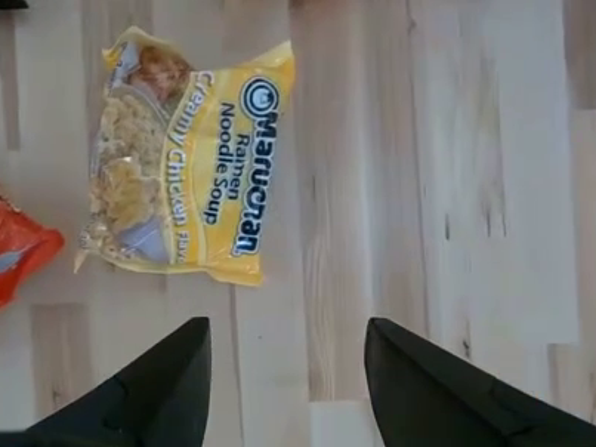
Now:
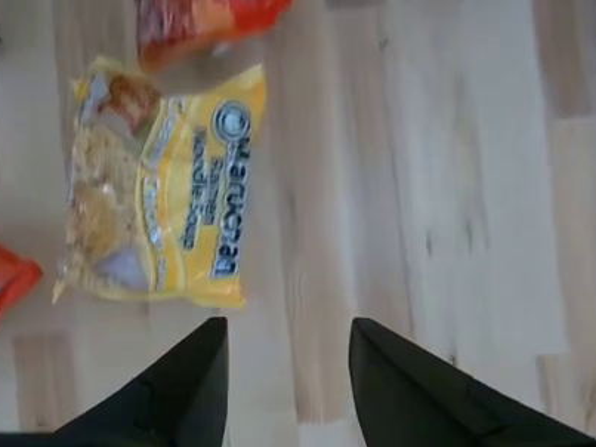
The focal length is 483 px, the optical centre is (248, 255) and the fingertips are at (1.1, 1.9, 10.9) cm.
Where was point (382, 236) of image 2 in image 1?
[401, 219]
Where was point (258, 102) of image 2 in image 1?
[286, 80]
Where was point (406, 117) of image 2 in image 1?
[430, 101]
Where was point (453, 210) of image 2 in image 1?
[472, 197]
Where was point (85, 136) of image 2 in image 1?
[114, 106]
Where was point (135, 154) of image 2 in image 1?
[162, 126]
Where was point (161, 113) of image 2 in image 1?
[190, 85]
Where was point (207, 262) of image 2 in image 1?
[229, 238]
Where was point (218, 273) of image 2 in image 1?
[239, 249]
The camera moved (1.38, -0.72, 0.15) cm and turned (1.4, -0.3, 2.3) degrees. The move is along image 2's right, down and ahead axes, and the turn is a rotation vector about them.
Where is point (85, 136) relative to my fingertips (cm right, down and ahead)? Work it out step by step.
Match in image 1: (114, 106)
Lens distortion: small
Without the rotation = (114, 106) rotated by (-1.4, 0.3, -2.3) degrees = (112, 124)
Disparity in x = 112 - 85 = 27 px
Pixels from centre = 112 - 248 = -136 px
Depth = (focal length * move right - pixels from centre * move ahead) / disparity = (483 * 1.38 - (-136) * 0.15) / 27 = (666.54 - (-20.4)) / 27 = 686.94 / 27 = 25.4 cm
Right of the camera = (x - centre x) * depth / focal length = (85 - 248) * 25.4 / 483 = -8.6 cm
Down from the camera = (y - centre y) * depth / focal length = (136 - 255) * 25.4 / 483 = -6.3 cm
Offset = (right, down, depth) - fingertips = (-8.6, -6.3, 25.4) - (1.1, 1.9, 10.9) = (-9.7, -8.2, 14.5) cm
Between the fingers? no
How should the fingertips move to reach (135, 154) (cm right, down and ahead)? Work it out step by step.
Match in image 1: (162, 126)
Lens distortion: small
Without the rotation = (162, 126) rotated by (-1.4, 0.3, -2.3) degrees = (160, 142)
Disparity in x = 160 - 135 = 25 px
Pixels from centre = 160 - 248 = -88 px
Depth = (focal length * move right - pixels from centre * move ahead) / disparity = (483 * 1.38 - (-88) * 0.15) / 25 = (666.54 - (-13.2)) / 25 = 679.74 / 25 = 27.2 cm
Right of the camera = (x - centre x) * depth / focal length = (135 - 248) * 27.2 / 483 = -6.4 cm
Down from the camera = (y - centre y) * depth / focal length = (154 - 255) * 27.2 / 483 = -5.7 cm
Offset = (right, down, depth) - fingertips = (-6.4, -5.7, 27.2) - (1.1, 1.9, 10.9) = (-7.5, -7.6, 16.3) cm
Between the fingers? no
